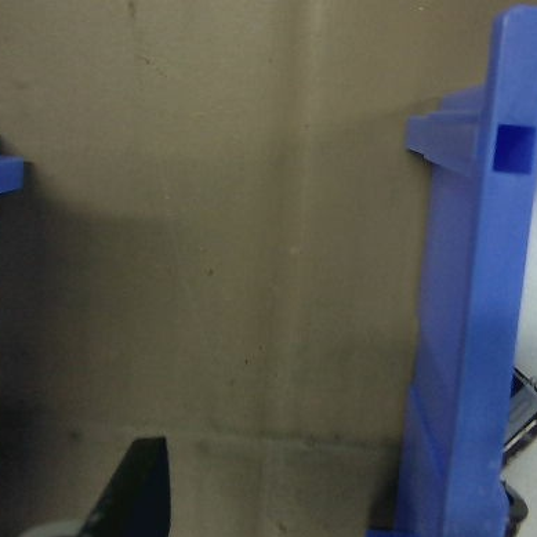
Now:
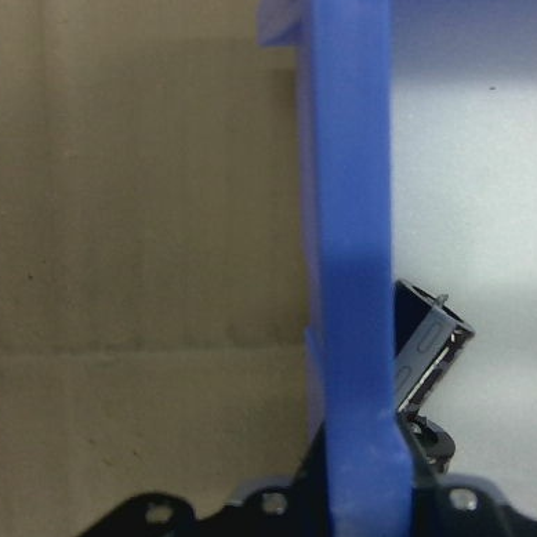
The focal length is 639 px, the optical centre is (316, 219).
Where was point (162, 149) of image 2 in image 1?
[383, 251]
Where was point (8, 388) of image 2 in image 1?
[212, 465]
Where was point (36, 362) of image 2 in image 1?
[240, 443]
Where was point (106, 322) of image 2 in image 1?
[310, 412]
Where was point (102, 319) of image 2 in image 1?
[307, 409]
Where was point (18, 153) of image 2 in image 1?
[250, 245]
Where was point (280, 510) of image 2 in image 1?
on the gripper
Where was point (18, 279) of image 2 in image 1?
[235, 363]
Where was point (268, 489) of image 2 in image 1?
on the gripper
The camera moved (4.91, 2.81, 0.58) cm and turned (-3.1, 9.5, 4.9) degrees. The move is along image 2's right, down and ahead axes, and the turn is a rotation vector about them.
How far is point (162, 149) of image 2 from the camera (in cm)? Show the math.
In image 1: (383, 251)
Lens distortion: small
Without the rotation = (383, 251) rotated by (3.1, -9.5, -4.9) degrees = (278, 215)
Parallax in x = 278 − 162 = 116 px
Pixels from centre = 278 − 316 = -38 px
Depth = (focal length × move right − pixels from centre × move ahead) / parallax = (639 × 4.91 − (-38) × 0.58) / 116 = (3137.49 − (-22.04)) / 116 = 3159.53 / 116 = 27.2 cm
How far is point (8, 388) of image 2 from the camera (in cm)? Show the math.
In image 1: (212, 465)
Lens distortion: small
Without the rotation = (212, 465) rotated by (3.1, -9.5, -4.9) degrees = (123, 447)
Parallax in x = 123 − 8 = 115 px
Pixels from centre = 123 − 316 = -193 px
Depth = (focal length × move right − pixels from centre × move ahead) / parallax = (639 × 4.91 − (-193) × 0.58) / 115 = (3137.49 − (-111.94)) / 115 = 3249.43 / 115 = 28.3 cm
